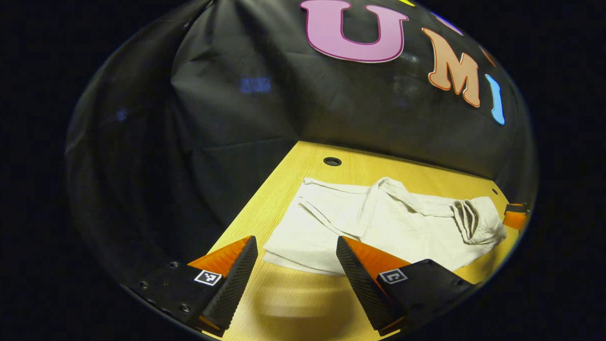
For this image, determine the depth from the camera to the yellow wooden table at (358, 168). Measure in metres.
0.456 m.
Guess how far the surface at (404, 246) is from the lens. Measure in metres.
0.179 m.
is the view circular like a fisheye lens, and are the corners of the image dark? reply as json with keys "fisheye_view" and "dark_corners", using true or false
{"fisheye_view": true, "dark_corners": true}
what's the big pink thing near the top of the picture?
a letter u
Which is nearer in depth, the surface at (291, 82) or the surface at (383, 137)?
The surface at (291, 82).
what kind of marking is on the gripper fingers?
small black and white square tags
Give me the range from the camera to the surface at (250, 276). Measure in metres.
0.142 m.
